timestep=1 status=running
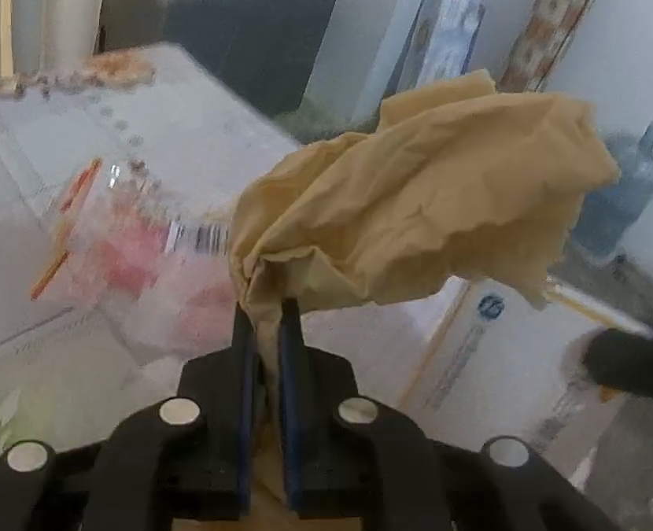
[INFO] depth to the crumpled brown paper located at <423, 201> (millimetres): 105
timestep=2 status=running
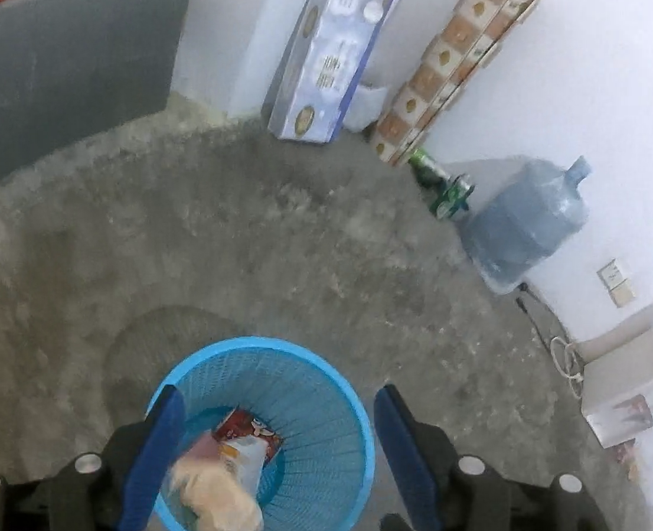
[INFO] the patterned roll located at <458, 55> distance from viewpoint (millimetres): 858
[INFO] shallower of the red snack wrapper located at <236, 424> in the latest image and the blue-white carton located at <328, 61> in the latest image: red snack wrapper
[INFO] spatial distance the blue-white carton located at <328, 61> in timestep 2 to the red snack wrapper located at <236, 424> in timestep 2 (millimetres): 839
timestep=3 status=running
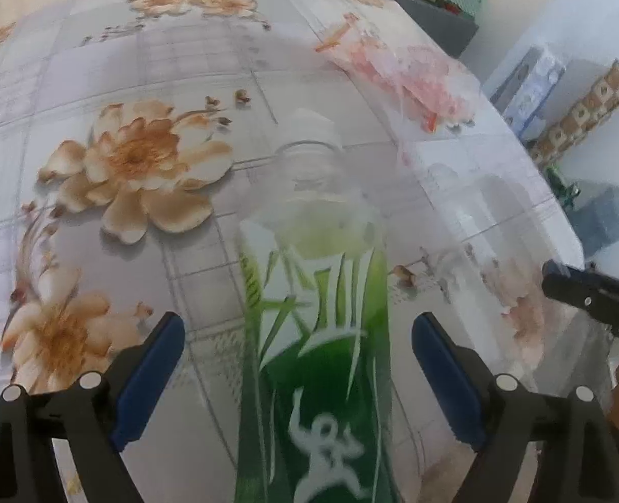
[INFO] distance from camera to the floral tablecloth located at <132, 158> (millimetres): 178
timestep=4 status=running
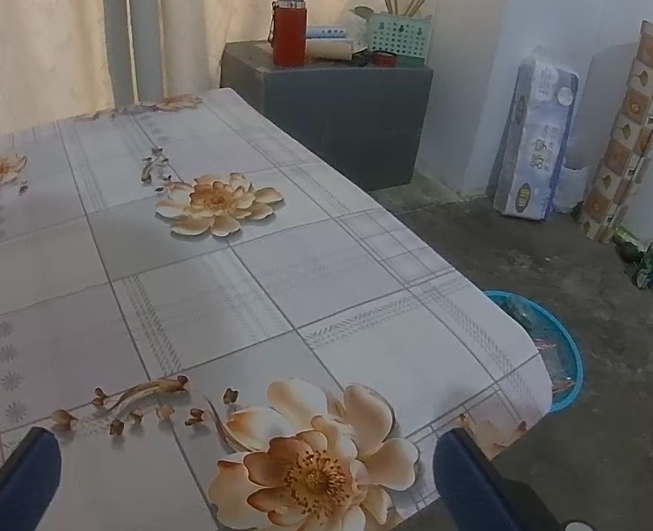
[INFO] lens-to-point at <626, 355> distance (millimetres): 1034
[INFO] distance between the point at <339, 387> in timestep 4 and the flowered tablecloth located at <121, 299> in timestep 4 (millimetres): 164
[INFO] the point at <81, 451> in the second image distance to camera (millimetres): 384
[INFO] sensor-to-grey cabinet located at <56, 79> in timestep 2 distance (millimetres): 505
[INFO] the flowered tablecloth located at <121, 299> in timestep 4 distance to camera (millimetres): 305
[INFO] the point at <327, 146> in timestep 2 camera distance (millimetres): 1063
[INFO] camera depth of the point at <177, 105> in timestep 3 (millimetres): 205
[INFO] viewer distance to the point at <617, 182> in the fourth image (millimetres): 1329
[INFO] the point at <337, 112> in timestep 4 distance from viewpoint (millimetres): 1181
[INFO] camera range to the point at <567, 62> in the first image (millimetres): 1442
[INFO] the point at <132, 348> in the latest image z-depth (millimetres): 272
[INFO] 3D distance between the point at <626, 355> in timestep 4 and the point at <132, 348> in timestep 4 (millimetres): 1221
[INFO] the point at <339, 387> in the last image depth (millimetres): 272
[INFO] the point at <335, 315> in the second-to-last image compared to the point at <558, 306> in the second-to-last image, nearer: point at <335, 315> in the second-to-last image
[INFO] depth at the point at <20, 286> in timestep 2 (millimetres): 462
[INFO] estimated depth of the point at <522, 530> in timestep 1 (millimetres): 55
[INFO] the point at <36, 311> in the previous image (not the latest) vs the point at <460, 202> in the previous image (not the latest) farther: point at <460, 202> in the previous image (not the latest)
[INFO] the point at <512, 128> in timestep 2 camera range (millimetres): 995
